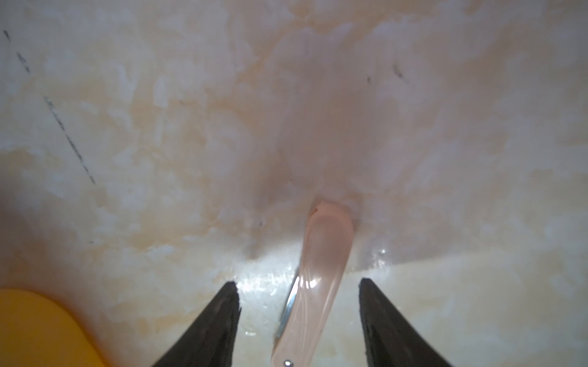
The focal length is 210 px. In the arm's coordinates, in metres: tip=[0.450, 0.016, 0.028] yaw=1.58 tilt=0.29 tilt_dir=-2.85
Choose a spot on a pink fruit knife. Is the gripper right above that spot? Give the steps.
Pink fruit knife: pixel (325, 248)
Going straight down, the gripper lands at: (297, 279)
Error right in the image ≈ 0.013 m
Error up in the image ≈ 0.018 m
Image right, in the arm's axes = (cos(yaw), sin(yaw)) = (cos(1.58), sin(1.58)) = (-0.009, 1.000)
Image up, in the arm's axes = (-sin(yaw), cos(yaw)) = (-1.000, -0.009)
Move = error right × image right + error up × image up = 0.013 × (-0.009, 1.000) + 0.018 × (-1.000, -0.009) = (-0.018, 0.013) m
Goal = tip + move = (0.450, 0.016) + (-0.018, 0.013) = (0.432, 0.029) m
Length of the move = √((-0.018)² + 0.013²) = 0.022 m
Lined up (within 0.02 m)? 0.022 ≥ 0.02, so no
